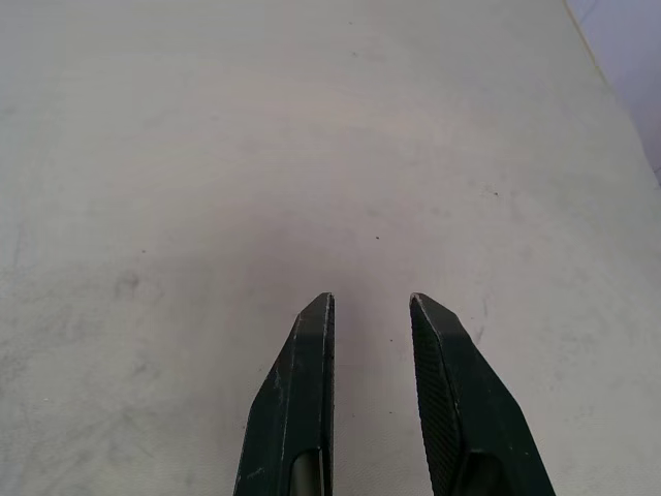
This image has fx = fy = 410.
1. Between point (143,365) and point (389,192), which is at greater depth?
point (389,192)
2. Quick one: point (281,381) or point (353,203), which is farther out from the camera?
point (353,203)
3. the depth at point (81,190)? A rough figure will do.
~14 centimeters
